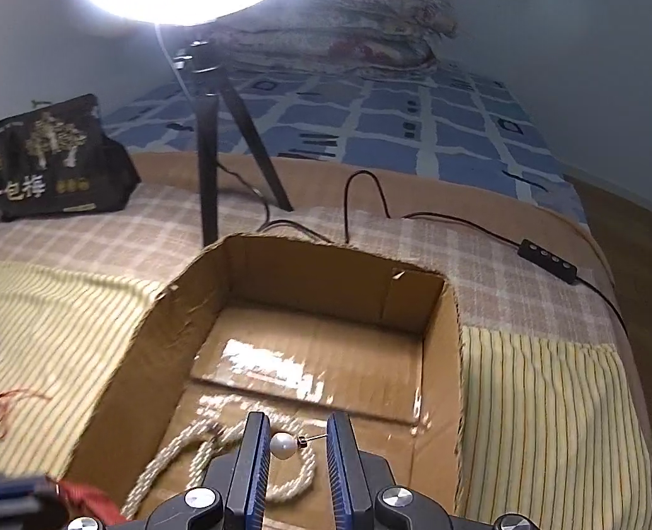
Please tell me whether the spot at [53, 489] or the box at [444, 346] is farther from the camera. The box at [444, 346].
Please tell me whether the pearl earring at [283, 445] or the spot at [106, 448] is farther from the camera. The spot at [106, 448].
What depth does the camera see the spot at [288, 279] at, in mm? About 282 millimeters.
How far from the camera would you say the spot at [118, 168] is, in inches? About 16.1 inches.
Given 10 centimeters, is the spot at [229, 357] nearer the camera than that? Nope.
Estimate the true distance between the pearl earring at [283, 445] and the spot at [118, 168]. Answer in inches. About 16.3 inches.
